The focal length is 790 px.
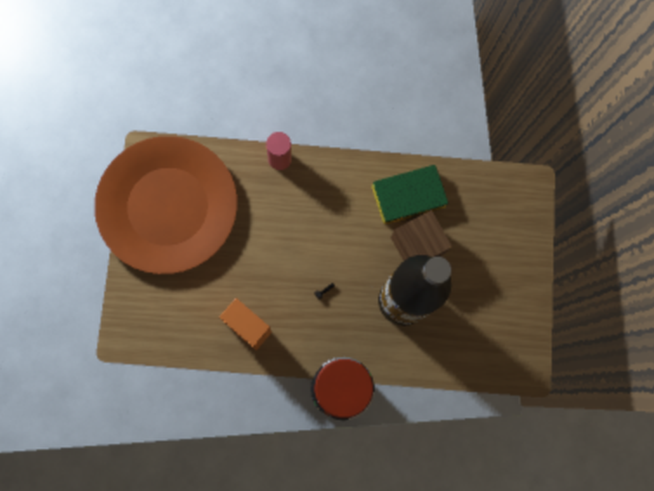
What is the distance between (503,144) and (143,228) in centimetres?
104.1

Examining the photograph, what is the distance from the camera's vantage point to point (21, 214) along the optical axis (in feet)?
3.947

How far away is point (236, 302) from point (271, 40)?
44.9cm

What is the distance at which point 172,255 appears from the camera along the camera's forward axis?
1.189m

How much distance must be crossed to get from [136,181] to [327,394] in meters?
0.454

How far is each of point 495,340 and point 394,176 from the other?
11.54 inches

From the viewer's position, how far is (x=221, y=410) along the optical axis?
45.66 inches

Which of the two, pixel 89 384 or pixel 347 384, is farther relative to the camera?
pixel 89 384

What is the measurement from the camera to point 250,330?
109.4cm

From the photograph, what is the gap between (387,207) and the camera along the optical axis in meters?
1.200

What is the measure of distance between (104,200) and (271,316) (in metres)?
0.309

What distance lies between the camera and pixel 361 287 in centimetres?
120.2

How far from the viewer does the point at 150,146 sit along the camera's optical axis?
1.212m

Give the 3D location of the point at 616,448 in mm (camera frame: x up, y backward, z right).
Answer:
(-495, -1934, 707)

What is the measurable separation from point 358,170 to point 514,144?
2.389ft

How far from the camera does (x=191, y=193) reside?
1215mm

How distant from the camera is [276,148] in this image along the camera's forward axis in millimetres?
1156

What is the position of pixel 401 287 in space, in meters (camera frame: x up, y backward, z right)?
(-0.052, -0.998, 0.094)

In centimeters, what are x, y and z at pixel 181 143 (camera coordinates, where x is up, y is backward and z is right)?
(15.9, -121.4, -22.6)
